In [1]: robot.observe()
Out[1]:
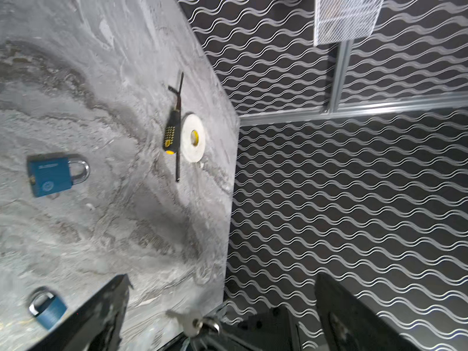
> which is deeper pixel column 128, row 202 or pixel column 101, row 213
pixel column 128, row 202
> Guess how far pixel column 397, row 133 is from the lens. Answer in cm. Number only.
73.5
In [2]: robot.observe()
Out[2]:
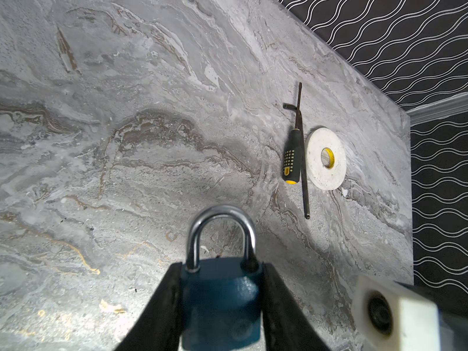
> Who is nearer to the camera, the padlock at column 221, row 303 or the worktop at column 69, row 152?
padlock
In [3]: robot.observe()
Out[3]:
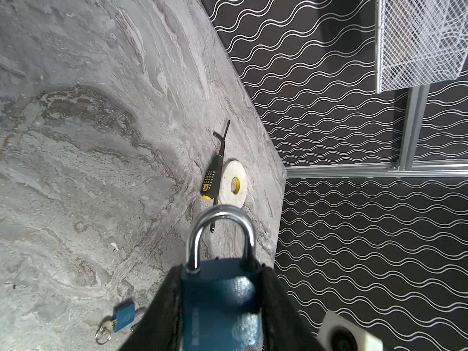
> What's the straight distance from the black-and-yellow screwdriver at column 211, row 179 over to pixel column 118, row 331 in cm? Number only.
25.4
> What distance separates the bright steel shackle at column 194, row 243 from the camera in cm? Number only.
8.8
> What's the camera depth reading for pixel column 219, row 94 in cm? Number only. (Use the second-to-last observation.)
31.0
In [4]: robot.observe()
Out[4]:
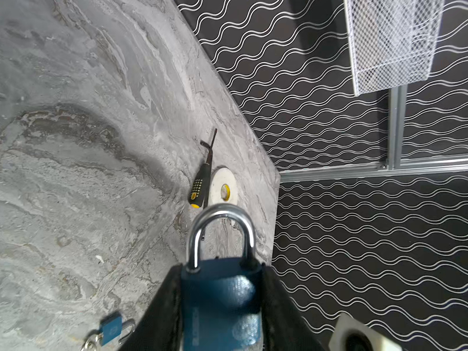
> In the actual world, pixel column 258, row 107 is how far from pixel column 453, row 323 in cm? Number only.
68.8
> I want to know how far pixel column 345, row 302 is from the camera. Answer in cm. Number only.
61.5
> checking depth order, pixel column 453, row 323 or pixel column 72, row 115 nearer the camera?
pixel column 72, row 115
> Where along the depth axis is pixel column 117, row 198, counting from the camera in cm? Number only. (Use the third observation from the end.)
22.8
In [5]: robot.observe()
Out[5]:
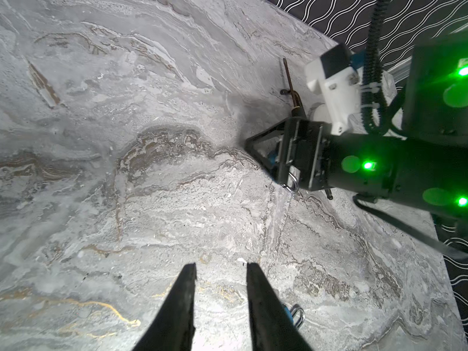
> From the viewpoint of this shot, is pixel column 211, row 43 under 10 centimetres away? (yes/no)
No.
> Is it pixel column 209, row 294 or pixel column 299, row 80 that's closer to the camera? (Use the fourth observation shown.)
pixel column 209, row 294
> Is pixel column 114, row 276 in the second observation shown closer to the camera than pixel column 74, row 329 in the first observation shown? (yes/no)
No.
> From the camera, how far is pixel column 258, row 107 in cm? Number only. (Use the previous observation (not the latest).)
64.4
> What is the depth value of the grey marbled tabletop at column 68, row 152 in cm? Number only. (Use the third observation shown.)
21.1
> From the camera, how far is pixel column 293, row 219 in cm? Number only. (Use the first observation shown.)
76.8
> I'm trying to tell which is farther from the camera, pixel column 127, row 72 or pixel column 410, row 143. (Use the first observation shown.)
pixel column 410, row 143
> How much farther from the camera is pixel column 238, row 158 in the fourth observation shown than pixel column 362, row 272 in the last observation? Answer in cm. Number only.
21.8
